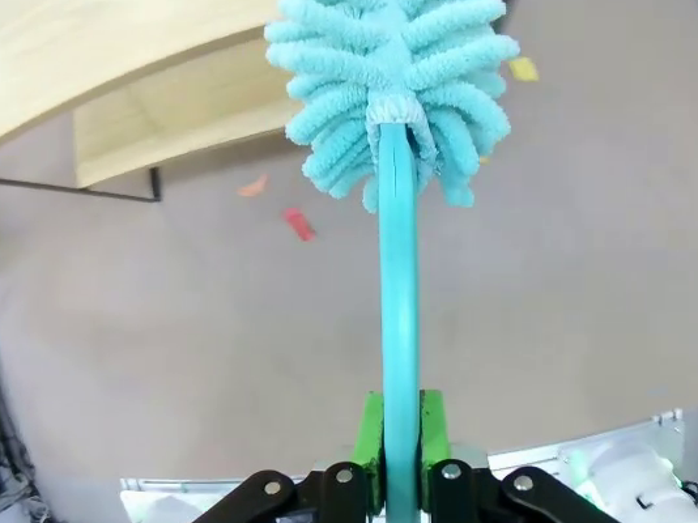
Distance between the duster near [395, 60] and the spot at pixel [157, 37] please
In millimeters, please. No need to be exact. Write numbers in words. -> one hundred seventy-four millimetres
What's the camera-distance offset of the spot at pixel [157, 37] beyond the duster near [395, 60]? In millimeters, please. No need to be exact. Write numbers in words. -> one hundred seven millimetres
The spot at pixel [305, 199] — depth? In millimeters, please. No need to be exact. Write numbers in words. -> five hundred sixty-four millimetres
Estimate the distance from the camera to the spot at pixel [493, 85]. In millimeters, please. No need to be exact. Write numbers in words. -> one hundred twenty-eight millimetres
